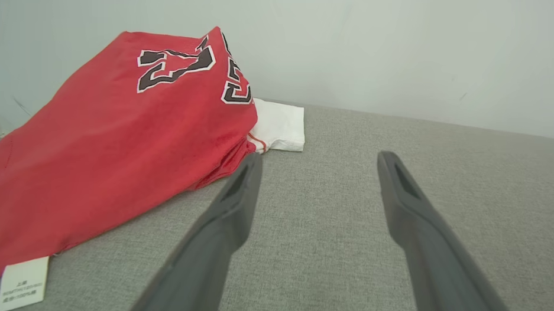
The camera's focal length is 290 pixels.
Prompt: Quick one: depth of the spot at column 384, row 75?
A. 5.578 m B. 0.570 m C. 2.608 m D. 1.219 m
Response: B

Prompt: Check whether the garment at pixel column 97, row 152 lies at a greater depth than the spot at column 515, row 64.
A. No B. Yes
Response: A

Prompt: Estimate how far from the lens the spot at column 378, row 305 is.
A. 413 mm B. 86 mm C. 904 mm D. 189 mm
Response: D

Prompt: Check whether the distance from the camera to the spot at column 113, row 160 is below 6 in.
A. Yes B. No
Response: B

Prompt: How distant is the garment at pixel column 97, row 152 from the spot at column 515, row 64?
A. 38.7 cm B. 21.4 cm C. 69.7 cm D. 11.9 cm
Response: C

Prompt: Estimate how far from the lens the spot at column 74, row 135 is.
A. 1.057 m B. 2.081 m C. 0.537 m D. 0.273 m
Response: D

